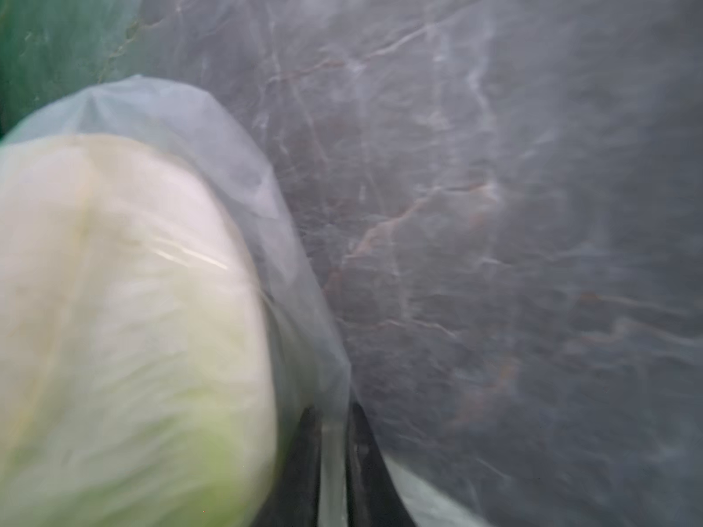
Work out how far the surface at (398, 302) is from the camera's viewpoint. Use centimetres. roughly 8.3 cm
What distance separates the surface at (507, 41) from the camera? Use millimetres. roughly 62 mm
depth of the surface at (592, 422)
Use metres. roughly 0.068 m
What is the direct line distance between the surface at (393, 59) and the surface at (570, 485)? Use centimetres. roughly 10.2 cm
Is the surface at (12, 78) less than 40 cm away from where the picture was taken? yes
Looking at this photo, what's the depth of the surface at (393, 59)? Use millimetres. roughly 72 mm
